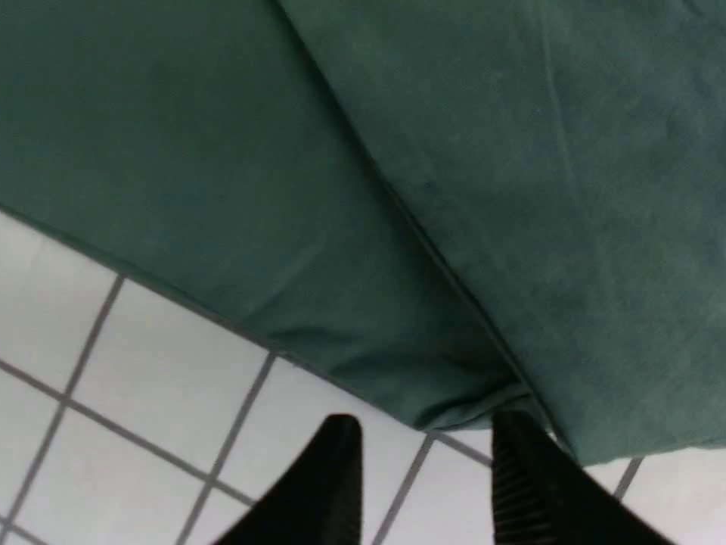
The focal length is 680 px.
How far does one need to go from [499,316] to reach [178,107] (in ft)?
0.33

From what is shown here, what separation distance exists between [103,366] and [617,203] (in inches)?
5.60

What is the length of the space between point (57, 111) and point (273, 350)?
0.293 ft

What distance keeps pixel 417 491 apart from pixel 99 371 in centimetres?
9.3

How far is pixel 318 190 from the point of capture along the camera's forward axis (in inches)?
7.04

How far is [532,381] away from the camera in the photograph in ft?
0.55

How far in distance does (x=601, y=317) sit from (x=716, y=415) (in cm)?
3.5

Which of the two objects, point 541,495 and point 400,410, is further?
point 400,410

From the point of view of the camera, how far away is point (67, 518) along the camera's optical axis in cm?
19.5

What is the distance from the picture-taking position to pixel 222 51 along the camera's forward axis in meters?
0.18

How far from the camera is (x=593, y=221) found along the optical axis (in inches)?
6.46

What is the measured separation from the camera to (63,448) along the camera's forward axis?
0.642 feet

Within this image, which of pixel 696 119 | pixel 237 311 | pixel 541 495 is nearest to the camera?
pixel 541 495

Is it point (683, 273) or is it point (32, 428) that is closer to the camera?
point (683, 273)

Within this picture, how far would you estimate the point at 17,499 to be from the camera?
19.8cm

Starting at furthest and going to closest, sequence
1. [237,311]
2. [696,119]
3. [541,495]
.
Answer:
[237,311]
[696,119]
[541,495]

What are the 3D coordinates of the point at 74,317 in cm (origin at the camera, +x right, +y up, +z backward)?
(-7.9, -1.3, -19.5)

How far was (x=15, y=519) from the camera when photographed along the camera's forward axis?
0.652 feet

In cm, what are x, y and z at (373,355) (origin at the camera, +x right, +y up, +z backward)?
(0.3, -2.1, -17.6)

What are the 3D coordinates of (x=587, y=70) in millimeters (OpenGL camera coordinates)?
(54, 49, -164)

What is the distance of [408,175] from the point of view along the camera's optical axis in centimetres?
17.3

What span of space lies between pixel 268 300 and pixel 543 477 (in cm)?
10.7

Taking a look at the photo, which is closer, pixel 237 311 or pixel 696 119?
pixel 696 119
